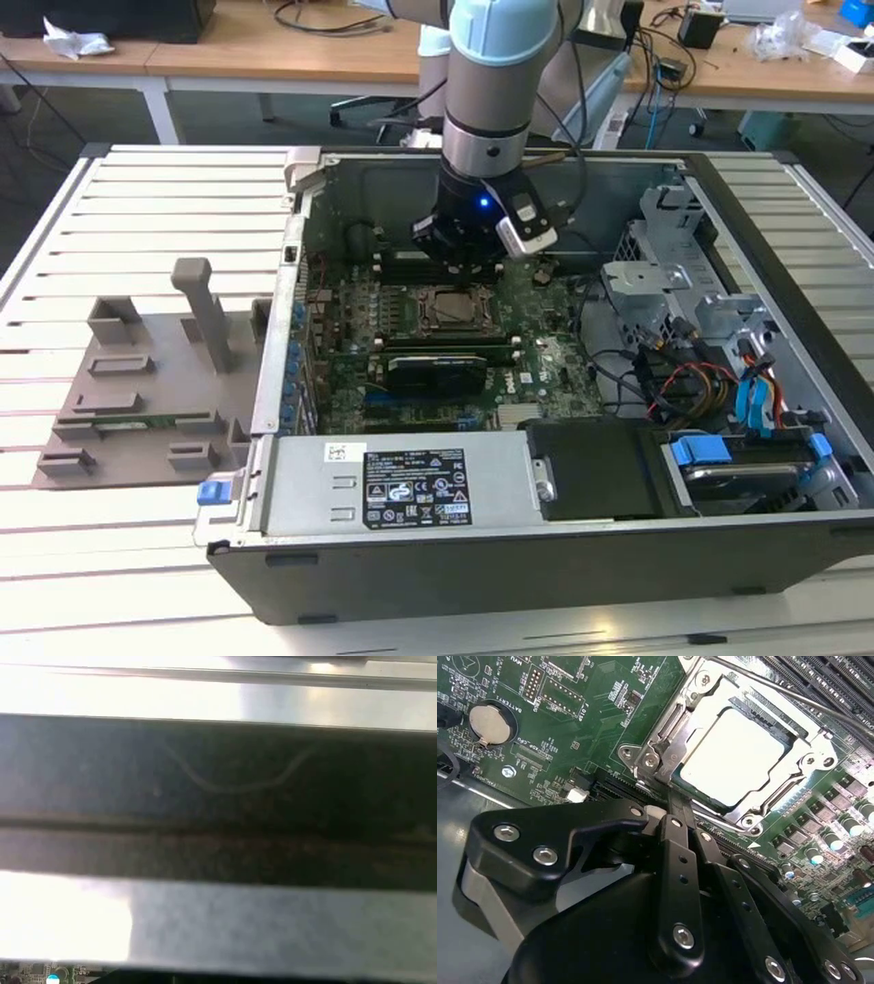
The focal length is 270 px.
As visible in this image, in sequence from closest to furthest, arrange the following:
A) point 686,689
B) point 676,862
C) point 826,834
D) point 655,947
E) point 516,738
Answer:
point 655,947 → point 676,862 → point 686,689 → point 516,738 → point 826,834

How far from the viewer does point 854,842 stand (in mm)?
179

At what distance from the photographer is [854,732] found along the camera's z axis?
13.5cm

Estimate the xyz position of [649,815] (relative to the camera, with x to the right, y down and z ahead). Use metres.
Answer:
(-0.002, -0.001, 0.125)

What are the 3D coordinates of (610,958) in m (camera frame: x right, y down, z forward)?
(-0.009, 0.030, 0.058)

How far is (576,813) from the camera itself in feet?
0.303

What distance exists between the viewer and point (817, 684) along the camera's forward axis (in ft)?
0.406

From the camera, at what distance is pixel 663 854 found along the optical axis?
9.1cm

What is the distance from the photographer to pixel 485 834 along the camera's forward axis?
67 mm

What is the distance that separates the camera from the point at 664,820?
0.119 metres

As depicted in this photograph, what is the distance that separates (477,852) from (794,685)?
0.472 ft

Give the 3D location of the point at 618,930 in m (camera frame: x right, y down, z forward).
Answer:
(-0.009, 0.027, 0.065)

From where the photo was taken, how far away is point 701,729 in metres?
0.133

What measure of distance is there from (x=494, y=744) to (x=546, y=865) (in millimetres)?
107

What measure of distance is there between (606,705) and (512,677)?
4.6 cm

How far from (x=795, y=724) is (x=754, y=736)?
0.023m

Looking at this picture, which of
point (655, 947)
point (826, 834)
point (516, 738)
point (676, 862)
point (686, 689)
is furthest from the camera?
point (826, 834)

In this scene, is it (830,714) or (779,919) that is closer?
(779,919)

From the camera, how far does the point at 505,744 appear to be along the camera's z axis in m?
0.148

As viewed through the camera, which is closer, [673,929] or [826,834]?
[673,929]

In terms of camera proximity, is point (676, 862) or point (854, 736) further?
point (854, 736)

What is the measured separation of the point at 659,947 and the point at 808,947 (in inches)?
2.13

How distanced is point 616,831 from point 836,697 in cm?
12.2
